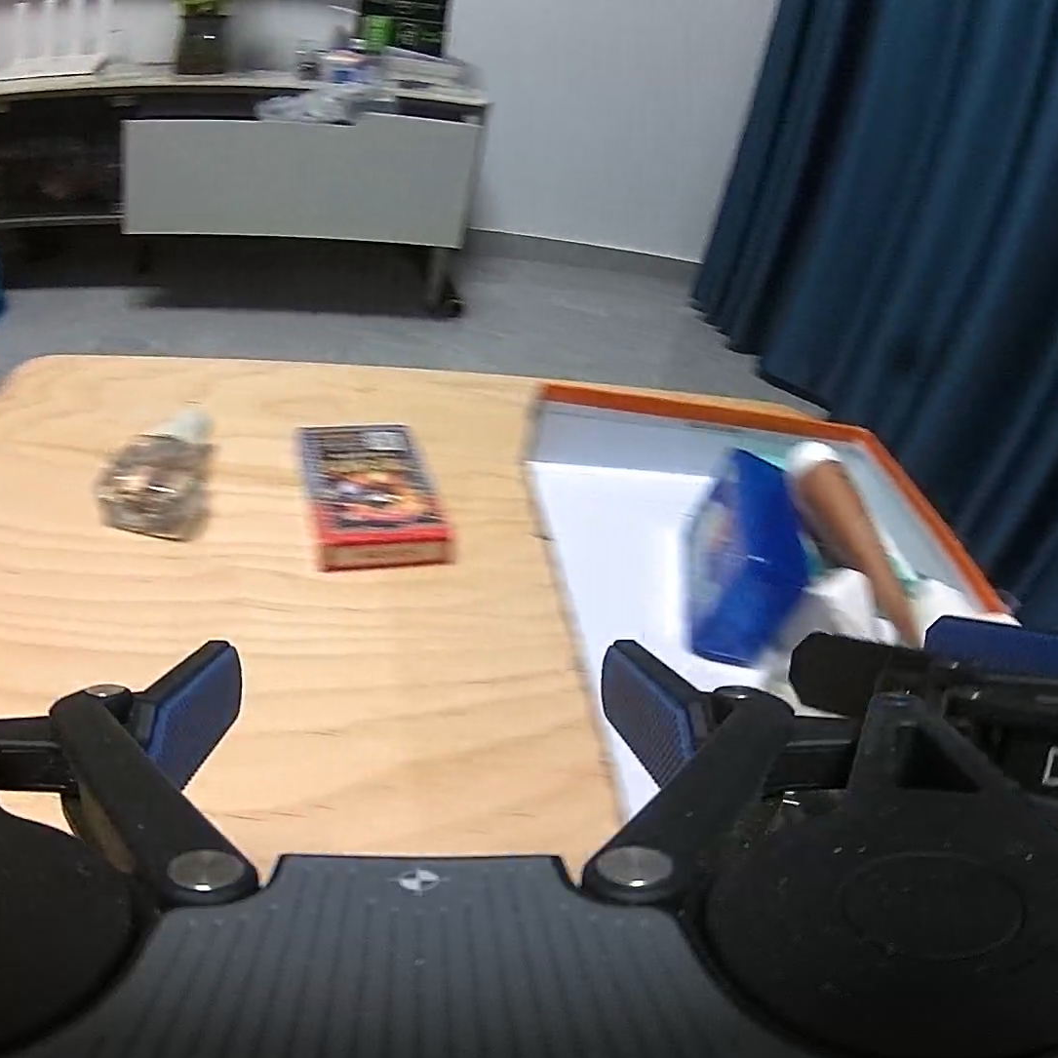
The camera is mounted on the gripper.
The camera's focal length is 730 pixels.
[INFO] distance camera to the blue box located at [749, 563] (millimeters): 281
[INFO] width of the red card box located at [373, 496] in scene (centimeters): 6.1
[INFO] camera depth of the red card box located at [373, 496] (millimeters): 342
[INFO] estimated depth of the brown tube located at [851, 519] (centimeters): 31.1
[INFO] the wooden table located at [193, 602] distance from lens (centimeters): 30.0
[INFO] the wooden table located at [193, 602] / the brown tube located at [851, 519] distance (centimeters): 30.8
